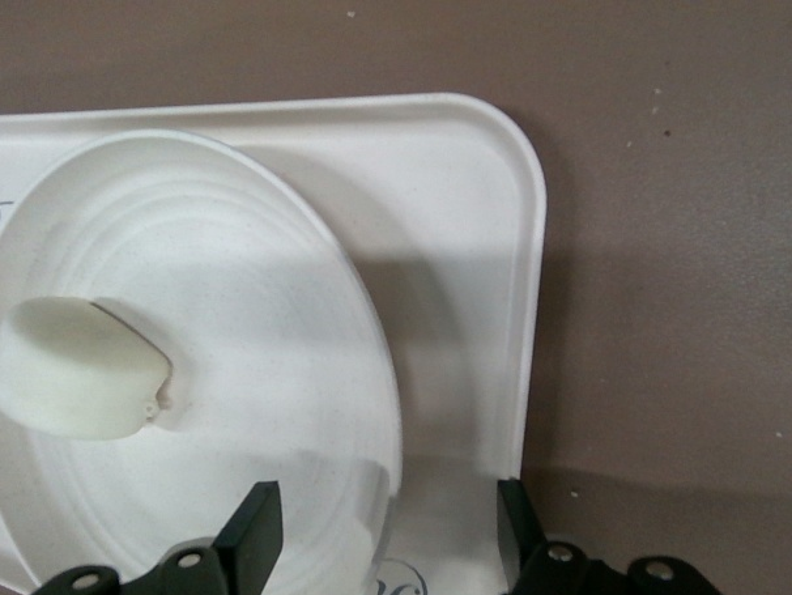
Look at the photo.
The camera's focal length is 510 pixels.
Question: Would the jaws have to travel up or down in the wrist-cam image to be aimed directly at the bun?
Answer: up

Question: The bun on the left side of the tool?
Answer: yes

Question: Along the approach direction, how far must the gripper still advance to reach the bun? In meters, please.
Answer: 0.018

